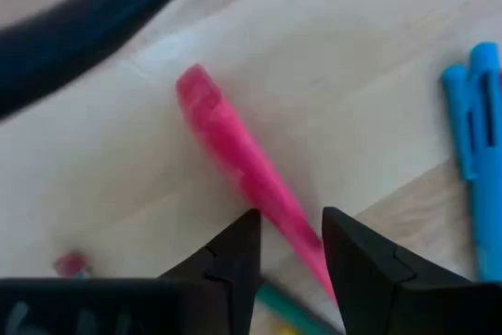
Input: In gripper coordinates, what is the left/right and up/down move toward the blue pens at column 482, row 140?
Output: Right 71 millimetres; up 28 millimetres.
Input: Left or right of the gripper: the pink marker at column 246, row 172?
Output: Left.
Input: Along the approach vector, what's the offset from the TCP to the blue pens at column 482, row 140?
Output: 13 millimetres.
